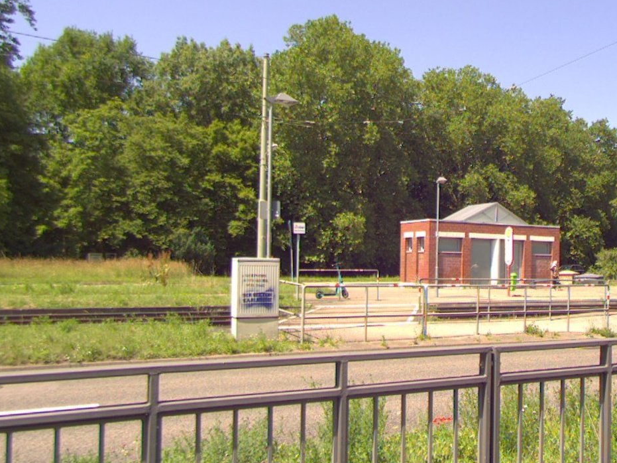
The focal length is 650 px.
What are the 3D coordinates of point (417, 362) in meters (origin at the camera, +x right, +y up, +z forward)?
(1.71, -1.98, 10.11)

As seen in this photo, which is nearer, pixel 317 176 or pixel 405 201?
pixel 317 176

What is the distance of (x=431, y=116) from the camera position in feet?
217

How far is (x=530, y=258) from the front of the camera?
112ft

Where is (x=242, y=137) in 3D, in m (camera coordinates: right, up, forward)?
(-5.07, 7.20, 54.24)

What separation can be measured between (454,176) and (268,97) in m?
55.3

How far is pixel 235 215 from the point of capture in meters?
53.1

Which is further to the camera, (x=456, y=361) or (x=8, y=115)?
(x=8, y=115)

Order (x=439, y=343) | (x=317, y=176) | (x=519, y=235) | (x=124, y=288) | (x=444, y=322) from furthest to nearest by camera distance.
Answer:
(x=317, y=176) → (x=519, y=235) → (x=124, y=288) → (x=444, y=322) → (x=439, y=343)

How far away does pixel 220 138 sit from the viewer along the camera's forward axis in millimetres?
54224

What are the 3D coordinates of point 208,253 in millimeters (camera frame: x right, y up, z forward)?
(-7155, -1557, 50431)

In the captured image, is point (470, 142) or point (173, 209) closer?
point (173, 209)

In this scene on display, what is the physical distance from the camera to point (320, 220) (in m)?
54.8

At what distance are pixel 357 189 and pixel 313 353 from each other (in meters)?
50.0

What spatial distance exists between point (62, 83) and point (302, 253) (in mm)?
28074

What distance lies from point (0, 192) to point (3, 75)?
330 inches

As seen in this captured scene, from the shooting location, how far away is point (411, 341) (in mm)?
11851

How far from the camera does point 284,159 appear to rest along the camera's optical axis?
53706mm

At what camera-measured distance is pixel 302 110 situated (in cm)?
5348

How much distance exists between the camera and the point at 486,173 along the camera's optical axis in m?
65.0

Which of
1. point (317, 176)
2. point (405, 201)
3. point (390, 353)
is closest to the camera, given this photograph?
point (390, 353)

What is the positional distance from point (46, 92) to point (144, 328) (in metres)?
62.4

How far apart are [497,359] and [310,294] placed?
1337cm
